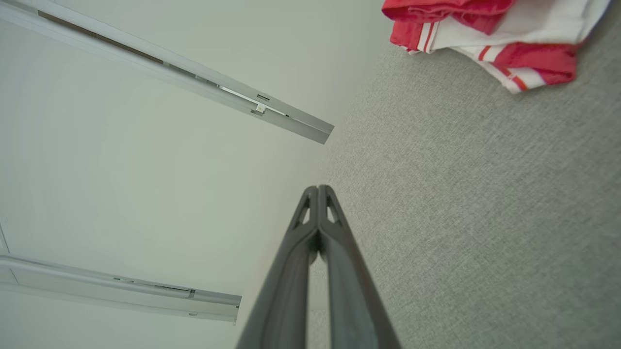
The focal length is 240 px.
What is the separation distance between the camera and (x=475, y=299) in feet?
0.440

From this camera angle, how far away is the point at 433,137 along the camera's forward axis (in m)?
0.197

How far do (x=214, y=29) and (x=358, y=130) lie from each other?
49.2 centimetres

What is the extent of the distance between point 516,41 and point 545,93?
0.035 m

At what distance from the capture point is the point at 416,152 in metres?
0.209

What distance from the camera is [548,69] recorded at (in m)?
0.125

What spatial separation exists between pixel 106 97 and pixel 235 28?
0.413 metres

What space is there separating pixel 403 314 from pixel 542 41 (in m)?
0.191

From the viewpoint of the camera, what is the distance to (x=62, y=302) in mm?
1108

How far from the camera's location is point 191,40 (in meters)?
0.590

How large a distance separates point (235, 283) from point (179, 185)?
0.611m

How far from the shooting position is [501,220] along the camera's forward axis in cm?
13.4

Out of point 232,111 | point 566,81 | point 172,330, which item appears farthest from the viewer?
point 172,330

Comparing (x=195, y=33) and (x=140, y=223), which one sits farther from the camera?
(x=140, y=223)

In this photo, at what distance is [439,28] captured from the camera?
201mm

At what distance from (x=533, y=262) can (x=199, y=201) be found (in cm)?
92.1

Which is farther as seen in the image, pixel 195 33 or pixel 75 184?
pixel 75 184

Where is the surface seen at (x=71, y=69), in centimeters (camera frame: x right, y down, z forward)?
(-62.1, -26.6, 59.4)

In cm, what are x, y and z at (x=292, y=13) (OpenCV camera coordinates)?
(-4.2, -38.4, 57.6)

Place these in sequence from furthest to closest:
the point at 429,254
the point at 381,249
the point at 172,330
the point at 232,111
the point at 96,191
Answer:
1. the point at 172,330
2. the point at 96,191
3. the point at 232,111
4. the point at 381,249
5. the point at 429,254

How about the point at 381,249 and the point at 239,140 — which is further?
the point at 239,140

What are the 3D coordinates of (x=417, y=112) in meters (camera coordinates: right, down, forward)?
(0.102, -0.056, 0.225)

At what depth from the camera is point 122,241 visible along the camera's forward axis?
3.107 ft
